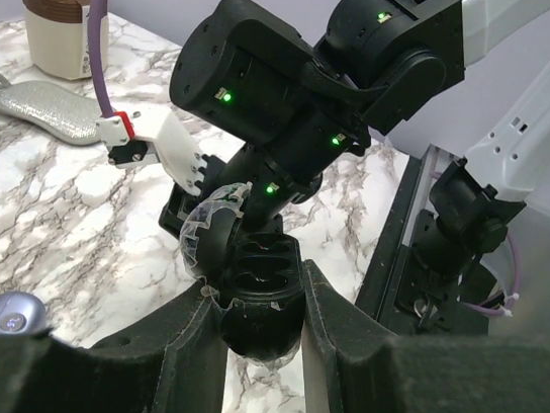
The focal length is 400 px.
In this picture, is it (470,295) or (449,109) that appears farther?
(449,109)

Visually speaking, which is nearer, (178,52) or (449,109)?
(449,109)

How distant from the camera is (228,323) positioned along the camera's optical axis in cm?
10.0

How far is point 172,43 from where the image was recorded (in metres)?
0.784

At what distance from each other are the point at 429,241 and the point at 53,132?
490 mm

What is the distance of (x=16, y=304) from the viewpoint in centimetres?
31.9

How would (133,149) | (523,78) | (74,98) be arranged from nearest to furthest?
(133,149), (74,98), (523,78)

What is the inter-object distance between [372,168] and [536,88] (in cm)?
30.4

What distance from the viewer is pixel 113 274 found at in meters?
0.390

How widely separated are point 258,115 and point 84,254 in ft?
0.864

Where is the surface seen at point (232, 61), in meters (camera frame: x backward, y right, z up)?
(-0.212, -0.023, 0.077)

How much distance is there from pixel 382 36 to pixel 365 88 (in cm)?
3.0

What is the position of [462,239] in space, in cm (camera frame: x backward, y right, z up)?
(-43.3, 20.9, -3.7)

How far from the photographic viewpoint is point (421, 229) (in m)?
0.540

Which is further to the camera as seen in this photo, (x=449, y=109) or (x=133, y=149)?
(x=449, y=109)

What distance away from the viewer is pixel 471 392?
30 millimetres

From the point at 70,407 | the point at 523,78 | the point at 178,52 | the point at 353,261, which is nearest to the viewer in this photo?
the point at 70,407

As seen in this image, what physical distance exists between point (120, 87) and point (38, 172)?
224 mm

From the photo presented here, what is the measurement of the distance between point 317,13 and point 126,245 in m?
0.513

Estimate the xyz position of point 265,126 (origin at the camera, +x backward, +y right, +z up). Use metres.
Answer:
(-0.244, -0.006, 0.049)

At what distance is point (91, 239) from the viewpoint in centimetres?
41.2

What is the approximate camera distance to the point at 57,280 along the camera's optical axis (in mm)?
370

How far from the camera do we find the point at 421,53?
0.740 feet
